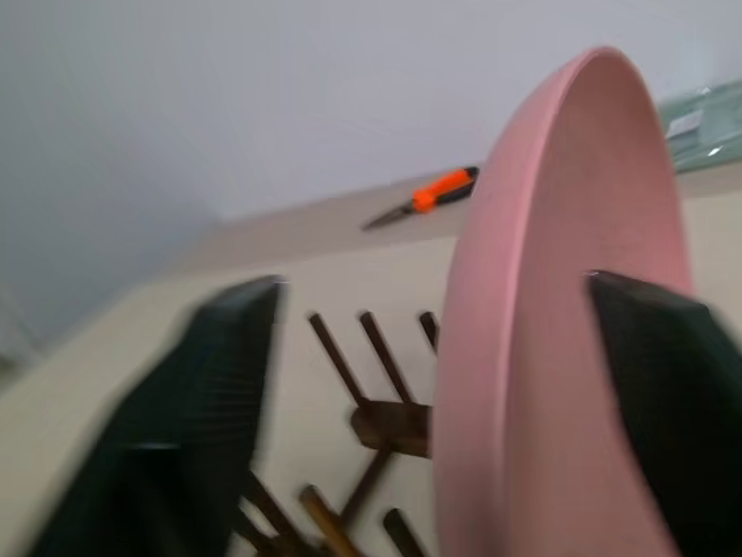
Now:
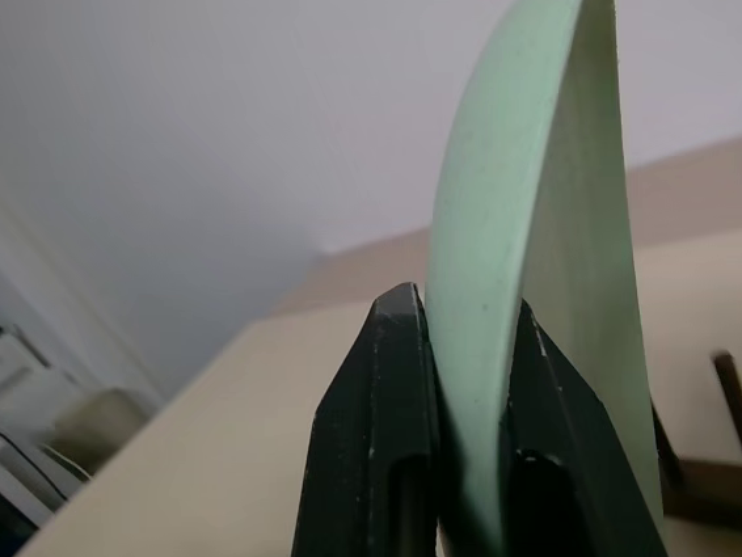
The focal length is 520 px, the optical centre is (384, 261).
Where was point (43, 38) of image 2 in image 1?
out of view
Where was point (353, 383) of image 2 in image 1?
on the gripper
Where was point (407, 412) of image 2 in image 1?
on the gripper
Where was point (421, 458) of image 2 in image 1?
on the gripper
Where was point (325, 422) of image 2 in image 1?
on the gripper
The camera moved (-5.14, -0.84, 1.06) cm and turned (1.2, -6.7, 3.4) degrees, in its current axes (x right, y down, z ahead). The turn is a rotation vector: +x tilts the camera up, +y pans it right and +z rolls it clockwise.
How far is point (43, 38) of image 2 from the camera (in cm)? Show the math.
Match in image 1: out of view, so can't triangulate
Estimated depth: about 87.4 cm
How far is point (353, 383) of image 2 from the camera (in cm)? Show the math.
Match in image 1: it moves with the camera, so can't triangulate
Estimated depth: about 6.6 cm
